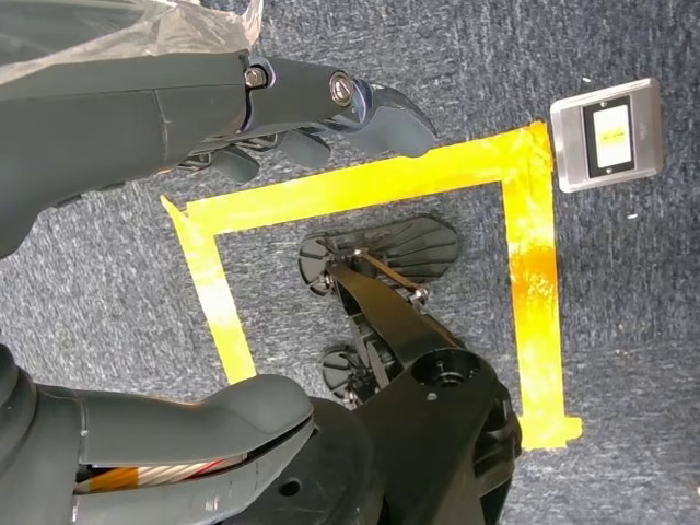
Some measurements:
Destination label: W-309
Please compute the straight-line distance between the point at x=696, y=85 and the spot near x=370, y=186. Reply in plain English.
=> 41 cm or so.
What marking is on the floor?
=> Yellow tape lines forming a partial rectangle
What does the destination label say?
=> The destination label says W-309.
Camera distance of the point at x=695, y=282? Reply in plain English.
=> Close to 69 cm.
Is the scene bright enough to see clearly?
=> Yes, the scene is well lit and the main objects are easy to make out.
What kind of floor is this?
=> It is a carpeted floor with a grey-blue colour.
